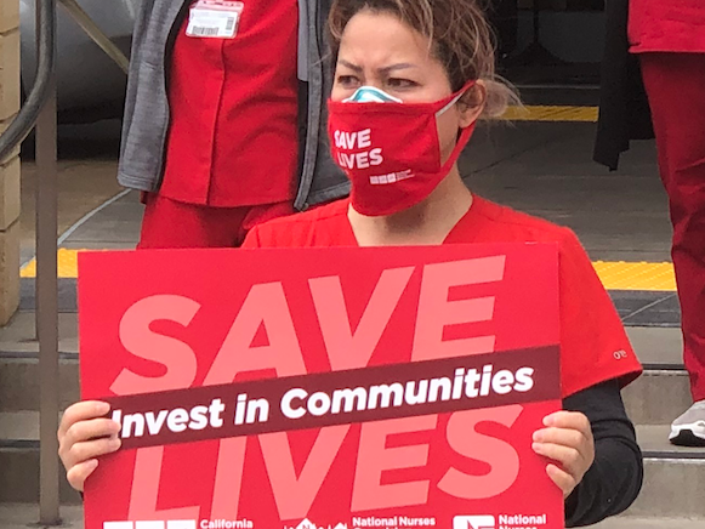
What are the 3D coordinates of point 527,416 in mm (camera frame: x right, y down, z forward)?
(191, 167, 2005)

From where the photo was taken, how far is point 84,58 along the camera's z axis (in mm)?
9085

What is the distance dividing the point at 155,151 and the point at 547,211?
3514 mm

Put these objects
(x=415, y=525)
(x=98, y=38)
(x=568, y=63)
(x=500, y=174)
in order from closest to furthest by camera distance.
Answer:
(x=415, y=525) < (x=98, y=38) < (x=500, y=174) < (x=568, y=63)

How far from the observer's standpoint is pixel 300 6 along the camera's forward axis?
3828mm

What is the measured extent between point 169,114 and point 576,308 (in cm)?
194

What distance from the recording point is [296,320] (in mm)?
2025

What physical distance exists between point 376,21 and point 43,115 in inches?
88.1

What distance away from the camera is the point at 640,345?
4795 millimetres

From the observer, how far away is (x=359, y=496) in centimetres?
202

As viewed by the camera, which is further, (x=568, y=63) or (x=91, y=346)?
(x=568, y=63)

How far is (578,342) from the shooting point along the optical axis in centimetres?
214

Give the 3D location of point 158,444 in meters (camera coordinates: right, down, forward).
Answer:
(-0.21, 0.20, 2.02)

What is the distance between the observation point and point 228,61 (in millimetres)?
3849

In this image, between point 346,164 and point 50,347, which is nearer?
point 346,164

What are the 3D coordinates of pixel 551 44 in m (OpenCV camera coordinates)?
(1.56, -1.73, 14.38)

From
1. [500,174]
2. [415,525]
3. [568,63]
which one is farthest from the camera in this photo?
[568,63]

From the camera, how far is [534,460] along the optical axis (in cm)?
199

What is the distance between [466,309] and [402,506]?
0.74 ft

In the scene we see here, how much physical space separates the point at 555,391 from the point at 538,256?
0.15 m

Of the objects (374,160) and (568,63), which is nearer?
(374,160)

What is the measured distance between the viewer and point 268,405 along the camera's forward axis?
203cm

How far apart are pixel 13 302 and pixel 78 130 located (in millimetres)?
5228
